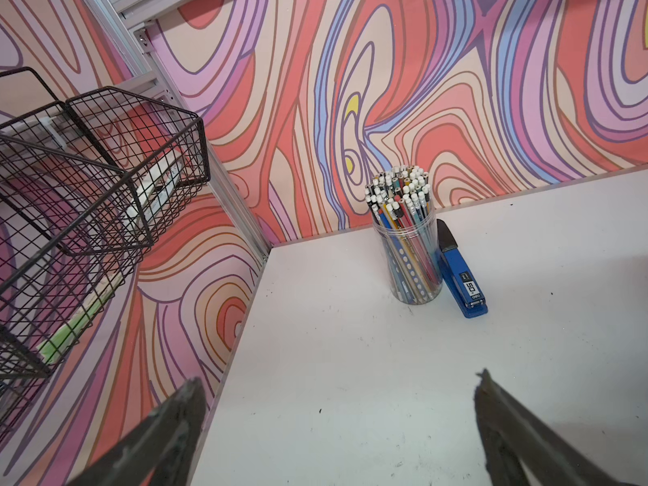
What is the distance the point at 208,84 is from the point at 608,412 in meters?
0.68

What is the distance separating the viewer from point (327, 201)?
60.9cm

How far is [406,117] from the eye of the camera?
0.48 meters

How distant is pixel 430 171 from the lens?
1.768 feet

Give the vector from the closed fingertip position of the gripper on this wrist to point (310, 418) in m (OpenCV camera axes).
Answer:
(-0.022, 0.170, 0.272)

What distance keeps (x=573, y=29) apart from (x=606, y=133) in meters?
0.19

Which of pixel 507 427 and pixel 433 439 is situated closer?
pixel 507 427

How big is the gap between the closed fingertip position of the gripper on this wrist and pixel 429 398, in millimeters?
298

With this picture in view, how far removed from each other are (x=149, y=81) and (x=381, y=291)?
0.49m

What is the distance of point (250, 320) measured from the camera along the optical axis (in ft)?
1.74

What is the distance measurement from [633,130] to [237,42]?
2.249ft

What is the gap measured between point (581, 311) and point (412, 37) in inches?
17.12

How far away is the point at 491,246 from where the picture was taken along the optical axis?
0.45 metres

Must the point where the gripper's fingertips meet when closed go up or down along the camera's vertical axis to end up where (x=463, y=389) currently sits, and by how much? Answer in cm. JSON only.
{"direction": "down", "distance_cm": 11.8}

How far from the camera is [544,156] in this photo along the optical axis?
1.608 feet

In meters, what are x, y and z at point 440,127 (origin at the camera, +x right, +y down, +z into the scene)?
(0.216, -0.199, 0.487)

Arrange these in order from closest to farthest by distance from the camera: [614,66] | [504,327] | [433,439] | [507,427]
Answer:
[507,427] → [433,439] → [504,327] → [614,66]

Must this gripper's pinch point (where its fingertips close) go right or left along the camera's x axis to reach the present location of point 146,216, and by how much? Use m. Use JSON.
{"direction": "left", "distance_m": 0.165}

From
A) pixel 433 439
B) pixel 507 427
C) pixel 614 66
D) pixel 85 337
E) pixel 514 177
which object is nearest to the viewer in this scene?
pixel 507 427

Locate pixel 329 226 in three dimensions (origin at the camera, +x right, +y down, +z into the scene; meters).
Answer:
(0.014, -0.038, 0.652)

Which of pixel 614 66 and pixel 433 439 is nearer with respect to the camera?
pixel 433 439

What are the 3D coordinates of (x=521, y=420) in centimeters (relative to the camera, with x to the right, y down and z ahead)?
(5.4, 4.6, 7.2)

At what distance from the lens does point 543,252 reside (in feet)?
1.34

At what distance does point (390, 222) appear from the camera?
1.089 ft

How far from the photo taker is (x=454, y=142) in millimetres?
500

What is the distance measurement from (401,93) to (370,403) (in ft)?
1.50
